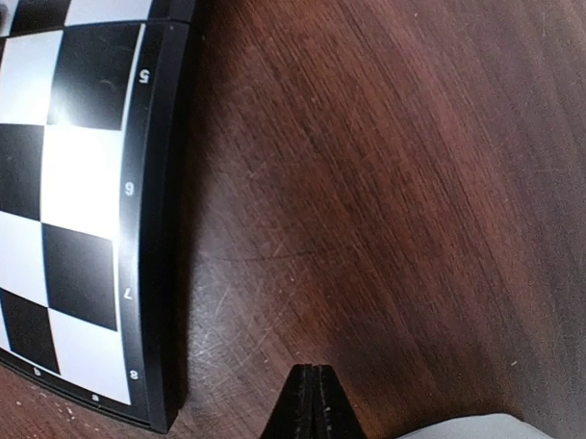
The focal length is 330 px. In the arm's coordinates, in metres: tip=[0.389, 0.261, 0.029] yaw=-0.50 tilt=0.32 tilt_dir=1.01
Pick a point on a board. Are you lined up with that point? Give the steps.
Board: pixel (89, 48)
Going straight down, the gripper lands at: (311, 357)
Offset right in the picture: about -0.065 m
Offset up in the picture: about 0.105 m
Picture right, in the arm's axes = (cos(yaw), sin(yaw)) = (cos(-0.50), sin(-0.50)) = (0.878, -0.479)
Picture up, in the arm's axes = (-sin(yaw), cos(yaw)) = (0.479, 0.878)
Move = offset right * picture right + offset up * picture up = -0.065 * (0.878, -0.479) + 0.105 * (0.479, 0.878) = (-0.007, 0.123) m
Goal = tip + move = (0.389, 0.261) + (-0.007, 0.123) = (0.382, 0.384) m
Distance to move = sqrt((-0.007)^2 + 0.123^2) = 0.123 m
Lined up (within 0.02 m)? 0.123 >= 0.02, so no
